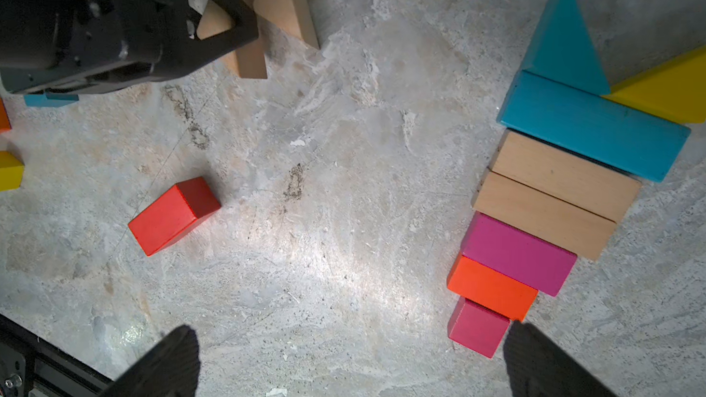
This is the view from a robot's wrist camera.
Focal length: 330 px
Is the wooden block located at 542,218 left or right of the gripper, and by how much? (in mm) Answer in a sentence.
The horizontal offset in the image from the tool tip to the wooden block located at 542,218 is 116 mm right.
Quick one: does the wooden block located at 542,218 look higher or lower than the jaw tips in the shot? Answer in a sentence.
In the shot, the wooden block located at 542,218 appears higher than the jaw tips.
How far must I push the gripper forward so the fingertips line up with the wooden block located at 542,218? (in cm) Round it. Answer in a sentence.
Projected onto the approach axis, the distance from the fingertips to the wooden block located at 542,218 comes to 10 cm.
